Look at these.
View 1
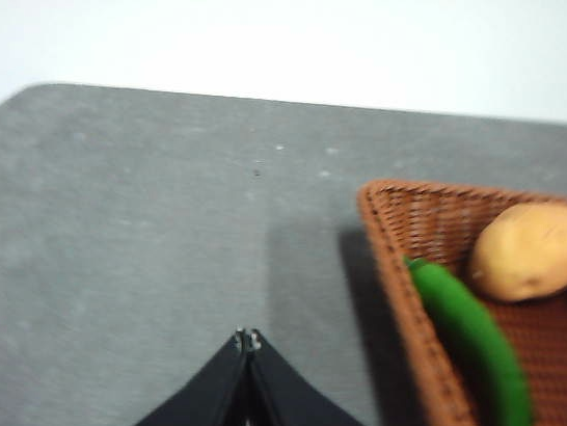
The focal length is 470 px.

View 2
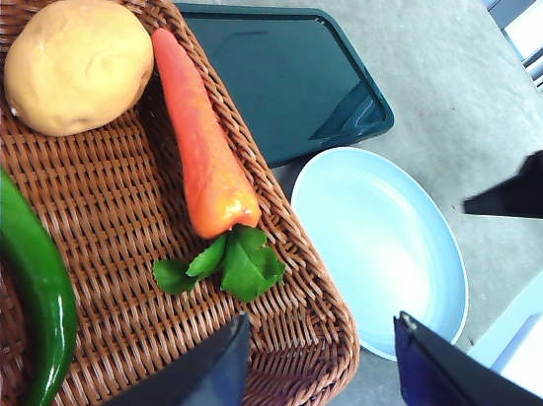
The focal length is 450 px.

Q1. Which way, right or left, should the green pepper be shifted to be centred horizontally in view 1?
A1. left

